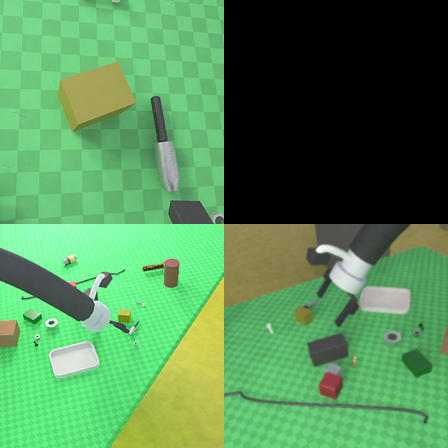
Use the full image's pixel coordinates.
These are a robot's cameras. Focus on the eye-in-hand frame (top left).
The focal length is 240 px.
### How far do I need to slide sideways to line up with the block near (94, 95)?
right: 6 mm

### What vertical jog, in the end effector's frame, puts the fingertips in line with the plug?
up: 18 mm

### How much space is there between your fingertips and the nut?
90 mm

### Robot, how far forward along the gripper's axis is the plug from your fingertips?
25 mm

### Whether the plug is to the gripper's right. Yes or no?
yes

